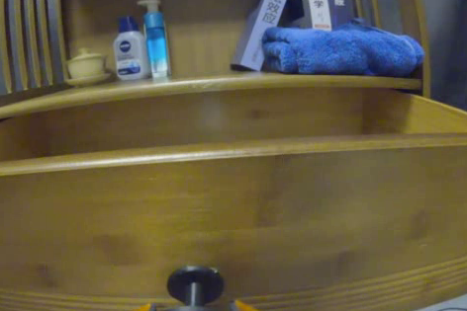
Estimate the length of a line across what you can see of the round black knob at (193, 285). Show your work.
True span ~ 2.8 cm
Edge pixels: (167, 285), (224, 285)
Span in pixels = 224 - 167 = 57 px
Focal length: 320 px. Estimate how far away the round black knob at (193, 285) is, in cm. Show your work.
Depth = focal length * true span / span in pixels = 320 * 2.8 / 57 = 15.7 cm
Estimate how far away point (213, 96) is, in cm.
41.1
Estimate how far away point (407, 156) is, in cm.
13.3
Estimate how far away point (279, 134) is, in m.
0.429
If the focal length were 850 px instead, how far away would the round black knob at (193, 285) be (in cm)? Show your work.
Depth = focal length * true span / span in pixels = 850 * 2.8 / 57 = 41.8 cm
